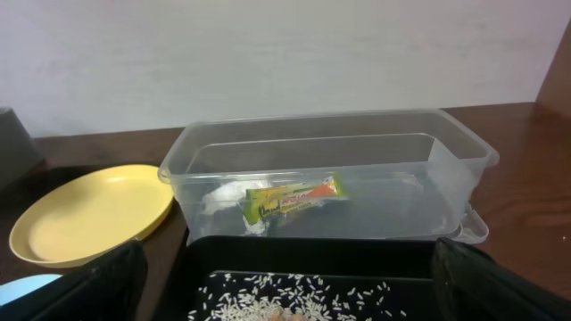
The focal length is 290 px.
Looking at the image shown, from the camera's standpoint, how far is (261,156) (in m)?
0.384

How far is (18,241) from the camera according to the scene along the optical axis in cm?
32.3

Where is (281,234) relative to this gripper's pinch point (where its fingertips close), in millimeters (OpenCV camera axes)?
(-1, 43, 205)

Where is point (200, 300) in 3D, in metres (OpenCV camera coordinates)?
(-0.075, 0.128, 0.262)

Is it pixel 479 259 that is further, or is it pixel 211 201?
pixel 211 201

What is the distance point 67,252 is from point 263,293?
231mm

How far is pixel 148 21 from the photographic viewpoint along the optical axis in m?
0.511

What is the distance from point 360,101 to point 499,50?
27.3cm

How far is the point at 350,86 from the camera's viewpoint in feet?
1.901

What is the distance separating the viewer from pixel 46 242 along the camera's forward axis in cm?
33.5

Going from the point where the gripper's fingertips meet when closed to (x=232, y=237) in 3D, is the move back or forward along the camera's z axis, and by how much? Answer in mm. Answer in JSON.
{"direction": "forward", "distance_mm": 176}

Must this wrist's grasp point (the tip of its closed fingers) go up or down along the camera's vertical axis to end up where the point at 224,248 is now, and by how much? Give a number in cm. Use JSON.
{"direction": "down", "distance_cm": 5.1}

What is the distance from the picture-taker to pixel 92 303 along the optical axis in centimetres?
7.2

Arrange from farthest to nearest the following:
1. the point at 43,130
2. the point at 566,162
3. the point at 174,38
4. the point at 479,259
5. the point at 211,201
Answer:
the point at 43,130 > the point at 174,38 > the point at 566,162 > the point at 211,201 > the point at 479,259

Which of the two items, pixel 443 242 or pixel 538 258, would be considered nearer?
pixel 443 242

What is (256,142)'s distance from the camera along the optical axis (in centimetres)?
37.3

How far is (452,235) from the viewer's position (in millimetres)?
298

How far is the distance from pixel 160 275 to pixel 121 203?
0.152m

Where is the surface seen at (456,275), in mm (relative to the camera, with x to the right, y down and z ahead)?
(49, 33, 81)

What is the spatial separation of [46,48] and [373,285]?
2.182ft

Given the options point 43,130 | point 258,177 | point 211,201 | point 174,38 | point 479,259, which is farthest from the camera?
point 43,130

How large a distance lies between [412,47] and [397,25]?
5.3 cm

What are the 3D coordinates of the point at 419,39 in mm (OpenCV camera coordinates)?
(255, -223, 536)

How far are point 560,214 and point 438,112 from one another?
0.576 ft

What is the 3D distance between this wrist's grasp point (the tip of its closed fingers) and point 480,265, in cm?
5.6

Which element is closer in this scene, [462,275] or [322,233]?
[462,275]

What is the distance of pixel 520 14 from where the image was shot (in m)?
0.517
